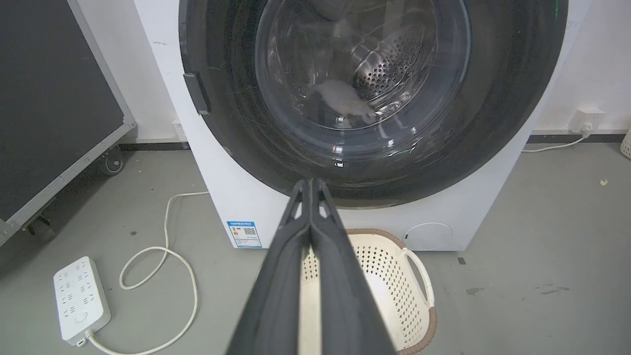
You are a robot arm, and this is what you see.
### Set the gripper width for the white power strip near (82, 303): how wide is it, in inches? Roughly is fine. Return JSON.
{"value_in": 4}

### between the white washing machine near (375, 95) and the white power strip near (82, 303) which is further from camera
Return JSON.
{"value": "white power strip"}

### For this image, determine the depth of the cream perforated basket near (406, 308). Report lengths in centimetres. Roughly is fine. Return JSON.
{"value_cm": 48}

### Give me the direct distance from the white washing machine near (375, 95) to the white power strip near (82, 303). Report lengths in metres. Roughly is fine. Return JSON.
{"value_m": 0.84}

